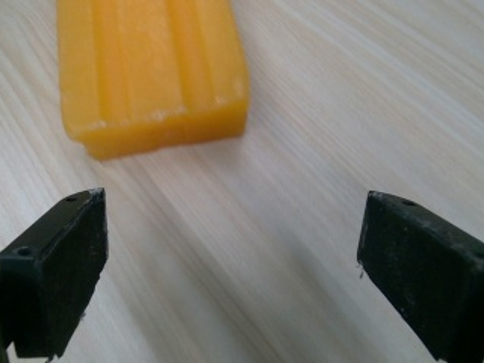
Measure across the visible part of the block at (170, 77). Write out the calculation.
True span: about 7.0 cm
Edge pixels: (60, 80), (249, 75)
Span in pixels = sqrt((249 - 60)^2 + (80 - 75)^2) = 189 px
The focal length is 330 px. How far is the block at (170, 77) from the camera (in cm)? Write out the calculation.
Depth = focal length * true span / span in pixels = 330 * 7.0 / 189 = 12.2 cm
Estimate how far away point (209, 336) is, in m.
0.125
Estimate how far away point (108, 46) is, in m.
0.125
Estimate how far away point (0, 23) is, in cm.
17.1
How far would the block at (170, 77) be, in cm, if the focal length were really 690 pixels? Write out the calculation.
Depth = focal length * true span / span in pixels = 690 * 7.0 / 189 = 25.6 cm
